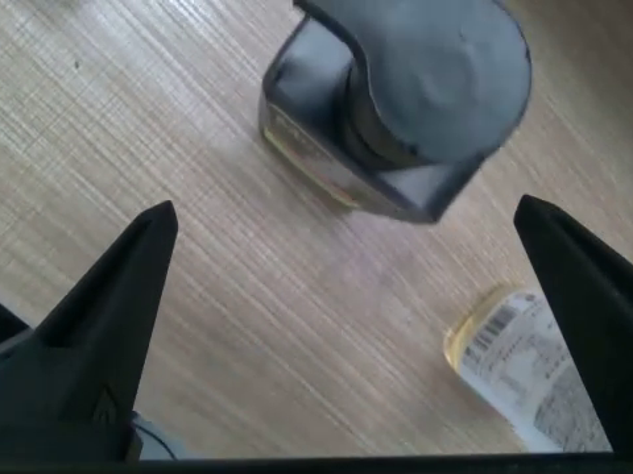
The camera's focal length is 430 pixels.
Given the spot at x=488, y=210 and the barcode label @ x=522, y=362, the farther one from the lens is the spot at x=488, y=210.
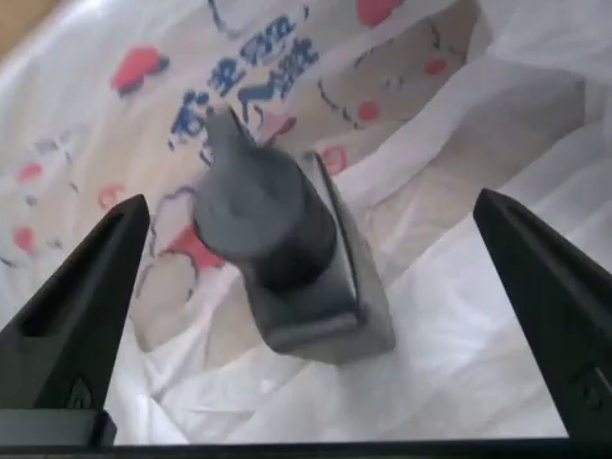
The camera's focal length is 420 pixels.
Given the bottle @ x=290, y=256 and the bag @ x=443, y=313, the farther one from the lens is the bag.
